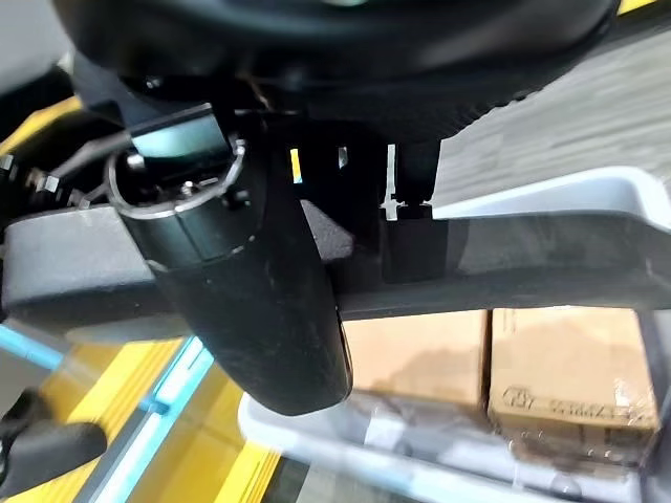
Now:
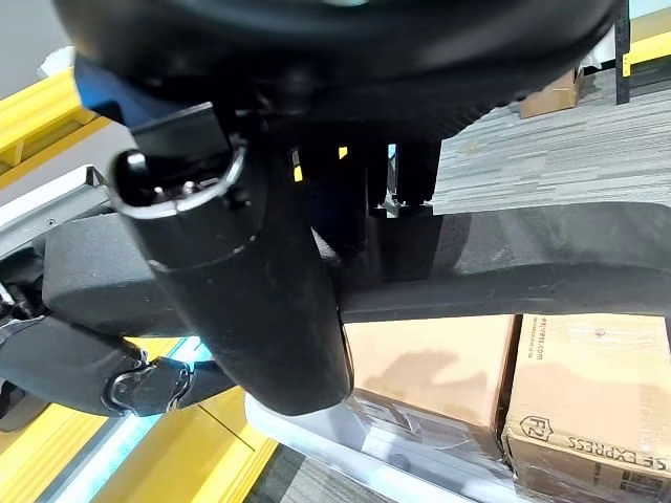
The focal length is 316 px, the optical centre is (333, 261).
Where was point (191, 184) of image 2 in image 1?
on the gripper
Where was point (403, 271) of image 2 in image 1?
moved
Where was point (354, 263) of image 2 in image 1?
moved
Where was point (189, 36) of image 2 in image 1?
on the gripper
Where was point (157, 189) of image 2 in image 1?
on the gripper
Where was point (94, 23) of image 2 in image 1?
on the gripper
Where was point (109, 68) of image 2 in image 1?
on the gripper
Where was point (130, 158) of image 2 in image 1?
on the gripper
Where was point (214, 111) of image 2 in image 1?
on the gripper
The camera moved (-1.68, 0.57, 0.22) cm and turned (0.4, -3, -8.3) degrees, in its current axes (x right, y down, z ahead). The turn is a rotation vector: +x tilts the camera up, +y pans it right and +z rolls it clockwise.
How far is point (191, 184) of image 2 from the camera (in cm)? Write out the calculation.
In image 1: it moves with the camera, so can't triangulate
Depth by eye ≈ 5.4 cm
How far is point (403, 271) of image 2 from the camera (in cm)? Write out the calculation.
In image 1: it moved, so can't triangulate
Depth by eye ≈ 9.4 cm
